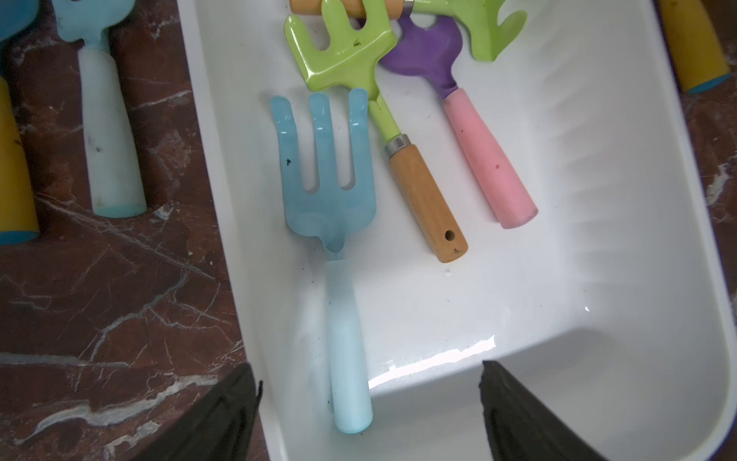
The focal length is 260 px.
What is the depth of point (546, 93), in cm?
20.2
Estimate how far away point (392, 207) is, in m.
0.196
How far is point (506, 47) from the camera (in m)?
0.196
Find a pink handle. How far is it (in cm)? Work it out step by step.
Pixel: (510, 200)
Edge pixels: (448, 96), (523, 224)
Span in the image = sqrt((523 - 448)^2 + (224 - 96)^2) = 148 px
Physical span: about 10.1 cm
Depth = focal length * physical span / span in the image = 260 * 10.1 / 148 = 17.7 cm
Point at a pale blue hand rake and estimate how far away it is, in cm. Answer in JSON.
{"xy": [328, 213], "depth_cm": 18.4}
